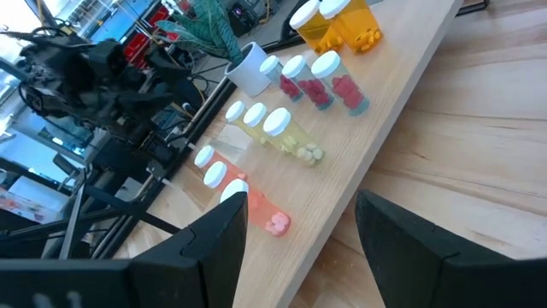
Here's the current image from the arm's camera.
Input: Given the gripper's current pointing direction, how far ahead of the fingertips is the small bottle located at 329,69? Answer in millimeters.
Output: Roughly 158 millimeters.
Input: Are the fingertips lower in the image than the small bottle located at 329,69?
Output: Yes.
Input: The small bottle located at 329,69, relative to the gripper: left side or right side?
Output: Right.
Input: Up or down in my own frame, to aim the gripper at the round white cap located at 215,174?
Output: Down.
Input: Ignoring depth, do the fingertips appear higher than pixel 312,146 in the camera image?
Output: No.
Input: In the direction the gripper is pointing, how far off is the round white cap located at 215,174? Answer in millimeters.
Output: Roughly 145 millimeters.
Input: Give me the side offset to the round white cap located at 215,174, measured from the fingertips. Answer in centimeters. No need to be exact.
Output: Left by 7 centimeters.
